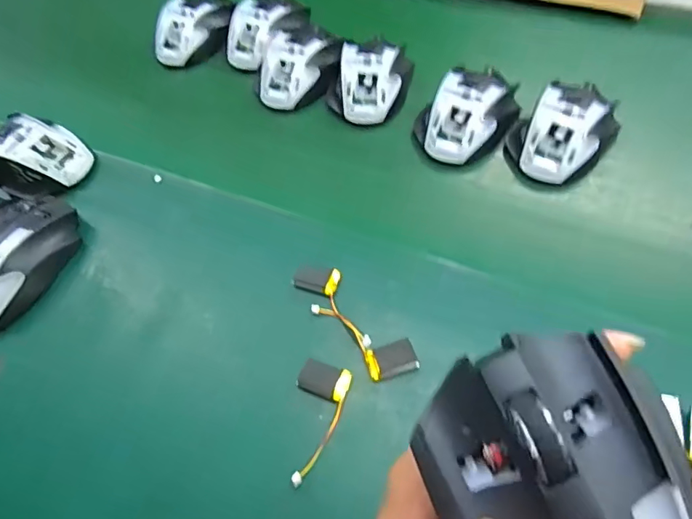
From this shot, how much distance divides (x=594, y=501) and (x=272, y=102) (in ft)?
1.480

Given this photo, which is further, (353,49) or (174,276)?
(353,49)

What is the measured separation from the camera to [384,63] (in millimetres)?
462

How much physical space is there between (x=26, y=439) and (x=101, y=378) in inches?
2.20

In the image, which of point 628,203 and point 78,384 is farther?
point 628,203

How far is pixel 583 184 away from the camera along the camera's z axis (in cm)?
40.8

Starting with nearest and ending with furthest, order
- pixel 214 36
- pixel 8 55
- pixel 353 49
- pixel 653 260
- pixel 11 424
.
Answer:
pixel 11 424 < pixel 653 260 < pixel 353 49 < pixel 214 36 < pixel 8 55

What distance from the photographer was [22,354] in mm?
361

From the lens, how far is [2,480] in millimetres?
314

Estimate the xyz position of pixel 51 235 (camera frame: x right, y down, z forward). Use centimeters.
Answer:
(-22.9, -1.9, 39.3)

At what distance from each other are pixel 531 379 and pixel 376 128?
0.374 m

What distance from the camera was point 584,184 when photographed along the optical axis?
40.9 centimetres

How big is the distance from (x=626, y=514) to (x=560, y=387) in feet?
0.106

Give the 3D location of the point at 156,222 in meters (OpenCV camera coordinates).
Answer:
(-0.155, -0.031, 0.411)

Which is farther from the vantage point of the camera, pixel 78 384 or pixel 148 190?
pixel 148 190

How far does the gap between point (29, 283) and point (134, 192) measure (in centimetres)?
10.8

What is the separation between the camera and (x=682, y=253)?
0.374 m

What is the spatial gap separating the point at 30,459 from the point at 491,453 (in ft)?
1.038

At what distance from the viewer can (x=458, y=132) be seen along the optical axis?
431 millimetres

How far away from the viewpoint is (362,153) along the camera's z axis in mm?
449

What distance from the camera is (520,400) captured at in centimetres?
12.2

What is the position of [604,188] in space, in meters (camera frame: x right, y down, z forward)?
(0.213, -0.059, 0.403)

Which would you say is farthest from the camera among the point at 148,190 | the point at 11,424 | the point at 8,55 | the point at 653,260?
the point at 8,55
